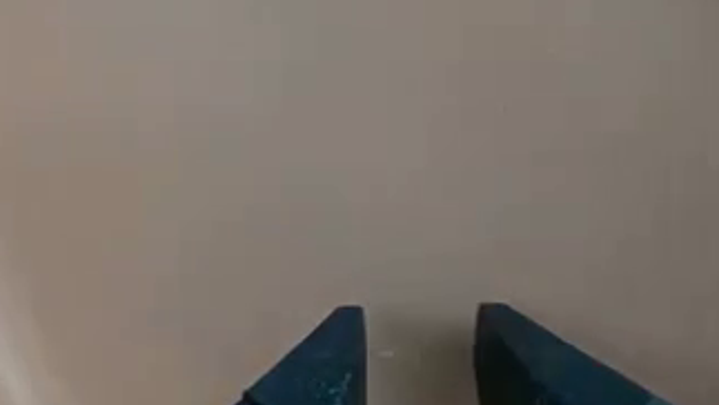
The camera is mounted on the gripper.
Question: how far away is point (584,147) from the camera in this shot
Reply in plain English.
Answer: I'd estimate 11.4 centimetres.

Question: Range to point (437,343)? Reply in plain English.
Answer: Roughly 12.2 centimetres from the viewpoint.

Question: How far is point (664,319) from where the picture was taken? Reply in plain English.
Answer: It's about 11.3 centimetres away.

Question: Please tell me the depth of point (700,357) as seen from the camera. Reply in plain English.
Answer: I'd estimate 11.2 centimetres.

Question: how far away is point (608,65) from the camera in this shot
Reply in plain English.
Answer: I'd say 11.2 centimetres.

Question: What's the depth to point (593,87)? Reply in plain English.
Answer: I'd estimate 11.3 centimetres.

Question: I'd like the distance from the camera to point (671,279). Reply in plain English.
Answer: 11.2 centimetres.

Question: Say how far point (664,319) is from point (593,87). Reply in plain English.
Answer: Approximately 3.8 centimetres.

